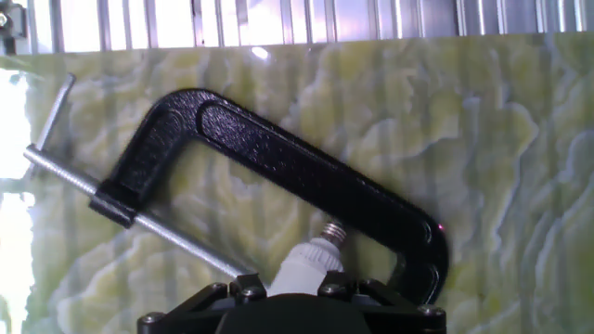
Of the crossbar handle @ (56, 109) and the spot at (493, 69), the one with the larger depth is the spot at (493, 69).
The spot at (534, 199) and the crossbar handle @ (56, 109) are 0.426 meters apart.
In camera coordinates, the spot at (411, 173) has a depth of 0.387 meters.
The depth of the spot at (534, 199) is 0.397 meters.
From the spot at (411, 173) to the spot at (493, 69) it is 0.125 meters.
Measured from the camera, the spot at (116, 122) is 0.366 meters away.
The distance from the camera to the spot at (511, 211) comes out to 0.395 meters.
Relative to the camera, the spot at (420, 31) sits at a depth of 0.392 meters.
